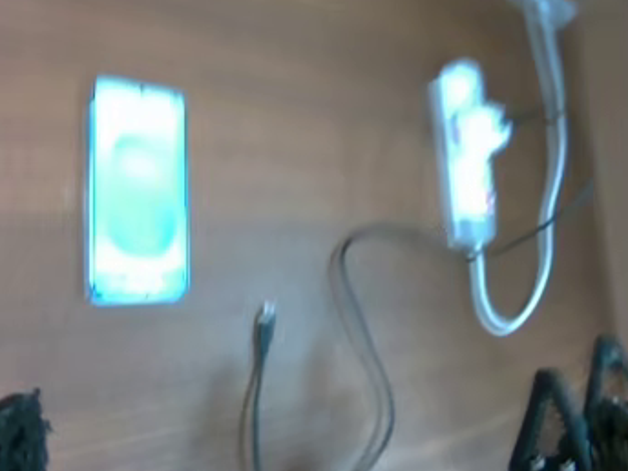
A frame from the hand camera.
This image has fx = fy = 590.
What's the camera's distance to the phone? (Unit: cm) I'd say 41.3 cm.
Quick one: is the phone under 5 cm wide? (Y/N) N
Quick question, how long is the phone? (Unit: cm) Around 15.4 cm long.
